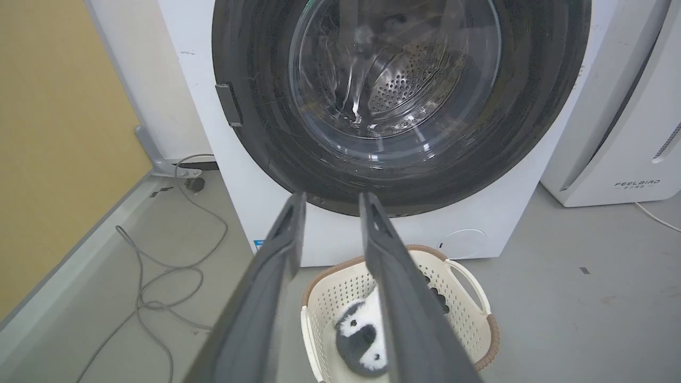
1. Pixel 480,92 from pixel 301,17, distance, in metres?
0.287 m
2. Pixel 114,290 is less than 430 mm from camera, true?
no
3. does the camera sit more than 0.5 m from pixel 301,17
no
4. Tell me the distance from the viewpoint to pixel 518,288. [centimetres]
60.0 cm
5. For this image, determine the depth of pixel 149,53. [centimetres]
83.3 cm
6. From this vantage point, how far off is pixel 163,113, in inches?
37.8 in
